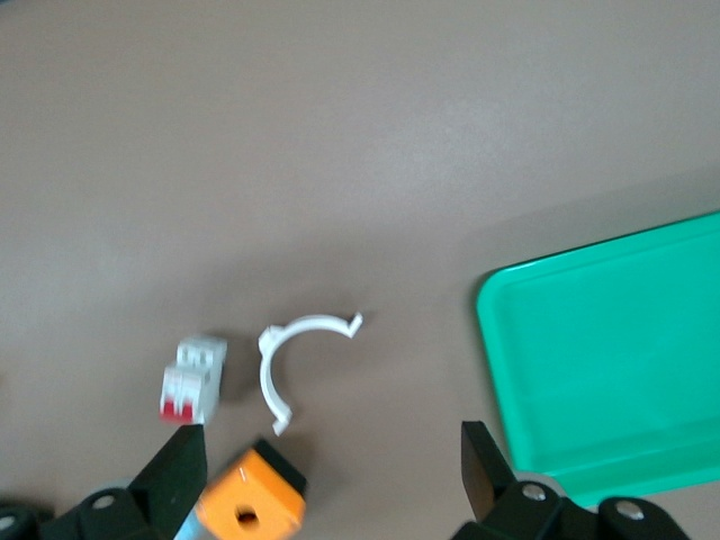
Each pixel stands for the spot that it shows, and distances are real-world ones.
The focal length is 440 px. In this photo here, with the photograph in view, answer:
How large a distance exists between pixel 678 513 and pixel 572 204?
36.3 cm

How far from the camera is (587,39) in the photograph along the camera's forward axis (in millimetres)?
398

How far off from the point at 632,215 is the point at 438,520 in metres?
0.384

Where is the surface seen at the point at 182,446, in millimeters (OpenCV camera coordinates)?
(-55, 53, 131)

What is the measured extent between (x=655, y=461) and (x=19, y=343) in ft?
2.273

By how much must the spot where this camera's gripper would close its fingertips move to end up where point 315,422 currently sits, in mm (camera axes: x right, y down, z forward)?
(-41, 104, 308)

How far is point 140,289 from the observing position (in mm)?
455

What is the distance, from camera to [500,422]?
463mm

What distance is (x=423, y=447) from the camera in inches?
18.55

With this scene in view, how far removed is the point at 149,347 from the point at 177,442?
0.375 meters

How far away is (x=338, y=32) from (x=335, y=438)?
412 mm

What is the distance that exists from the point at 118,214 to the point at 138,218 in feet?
0.071

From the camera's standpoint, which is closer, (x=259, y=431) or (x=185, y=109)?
(x=185, y=109)

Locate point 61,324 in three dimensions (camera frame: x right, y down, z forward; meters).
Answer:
(-0.325, 0.057, 0.465)

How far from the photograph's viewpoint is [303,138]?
1.388 feet

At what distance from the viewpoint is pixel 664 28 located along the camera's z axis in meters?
0.394

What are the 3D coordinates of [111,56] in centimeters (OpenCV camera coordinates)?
(-24.3, -20.8, 41.7)

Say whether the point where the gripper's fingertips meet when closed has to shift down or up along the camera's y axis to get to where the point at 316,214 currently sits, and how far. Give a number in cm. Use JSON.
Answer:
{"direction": "up", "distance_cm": 11.7}

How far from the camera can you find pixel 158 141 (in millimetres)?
429

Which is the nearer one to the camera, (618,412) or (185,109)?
(185,109)

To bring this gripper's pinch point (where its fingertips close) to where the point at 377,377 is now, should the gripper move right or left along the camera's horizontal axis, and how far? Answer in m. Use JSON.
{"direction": "right", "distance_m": 0.026}

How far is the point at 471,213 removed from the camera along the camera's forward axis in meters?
0.429

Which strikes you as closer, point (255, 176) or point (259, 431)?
point (255, 176)

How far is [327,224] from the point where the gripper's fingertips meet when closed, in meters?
0.293

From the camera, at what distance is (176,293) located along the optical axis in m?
0.454
